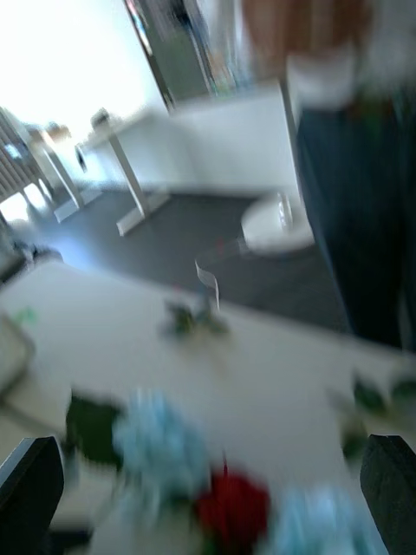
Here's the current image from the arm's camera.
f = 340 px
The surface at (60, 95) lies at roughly 301.0 centimetres from the camera.
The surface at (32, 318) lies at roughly 79.9 centimetres from the camera.
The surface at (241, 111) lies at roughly 206.0 centimetres from the camera.
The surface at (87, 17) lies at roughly 229.0 centimetres from the camera.
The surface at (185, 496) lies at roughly 33.7 centimetres from the camera.
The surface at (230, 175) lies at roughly 247.8 centimetres from the camera.
